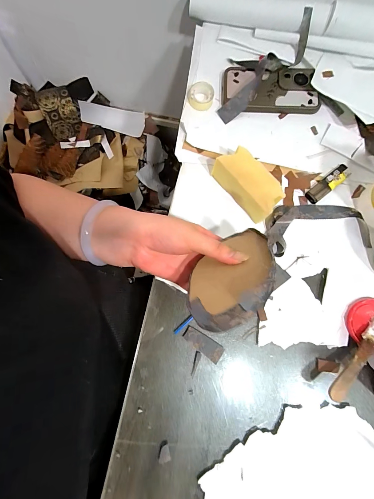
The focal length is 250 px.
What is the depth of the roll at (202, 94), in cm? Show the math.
Edges: (200, 81), (200, 111)
Physical size ≈ 4.9 cm
Size in the image = 111 − 81 = 30 px
Depth = focal length × physical size / size in the image = 250 × 4.9 / 30 = 40.8 cm
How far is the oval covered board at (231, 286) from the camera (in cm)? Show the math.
Edges: (231, 235), (231, 328)
Physical size ≈ 10.1 cm
Size in the image = 328 − 235 = 93 px
Depth = focal length × physical size / size in the image = 250 × 10.1 / 93 = 27.2 cm
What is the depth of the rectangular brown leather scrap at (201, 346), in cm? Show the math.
Edges: (185, 330), (221, 357)
Physical size ≈ 6.4 cm
Size in the image = √((221 − 185)² + (357 − 330)²) = 45 px
Depth = focal length × physical size / size in the image = 250 × 6.4 / 45 = 35.6 cm
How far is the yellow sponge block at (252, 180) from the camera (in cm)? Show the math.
Edges: (218, 156), (270, 214)
Physical size ≈ 11.5 cm
Size in the image = √((270 − 218)² + (214 − 156)²) = 78 px
Depth = focal length × physical size / size in the image = 250 × 11.5 / 78 = 36.9 cm
